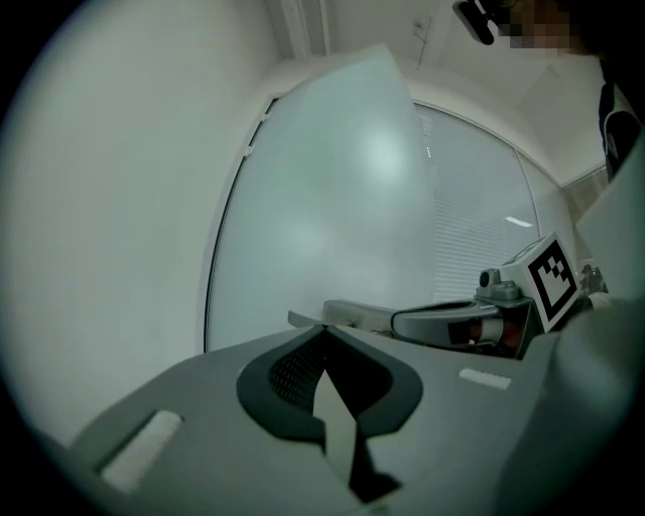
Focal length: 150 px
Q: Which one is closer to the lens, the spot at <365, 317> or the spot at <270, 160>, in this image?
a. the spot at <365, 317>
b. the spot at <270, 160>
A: a
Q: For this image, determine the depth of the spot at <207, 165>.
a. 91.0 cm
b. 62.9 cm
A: b
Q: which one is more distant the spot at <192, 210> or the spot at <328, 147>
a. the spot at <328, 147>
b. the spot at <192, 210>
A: a
